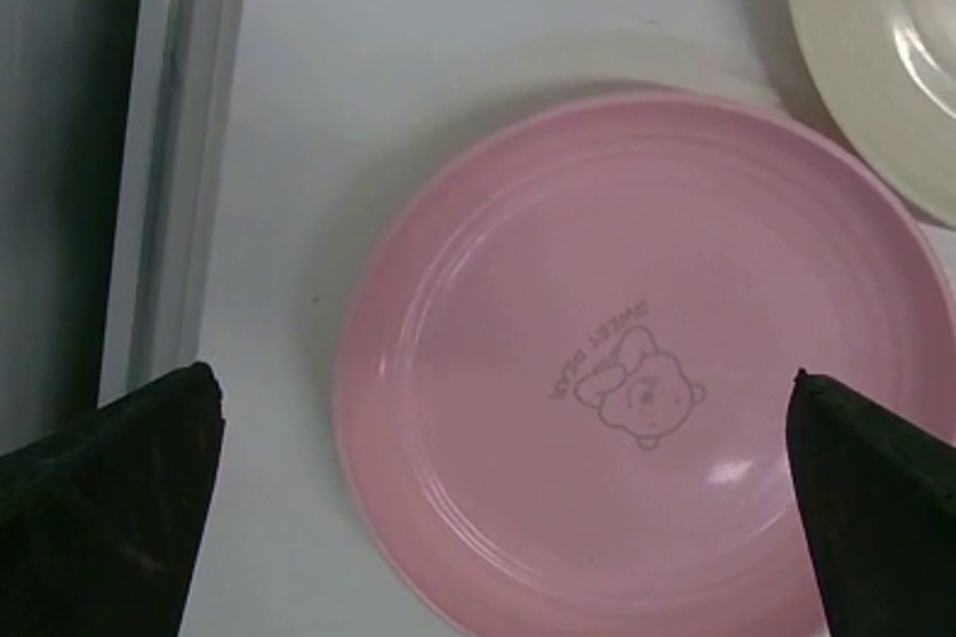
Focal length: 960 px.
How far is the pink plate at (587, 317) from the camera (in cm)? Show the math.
True size ≈ 20.1 cm
Edges: (465, 629), (814, 134)
Size in pixels = √((814 - 465)² + (629 - 134)²) = 606 px
Depth = focal length × true size / size in pixels = 960 × 20.1 / 606 = 31.8 cm
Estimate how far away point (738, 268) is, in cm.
30.9
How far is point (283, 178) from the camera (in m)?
0.31
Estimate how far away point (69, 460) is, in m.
0.10
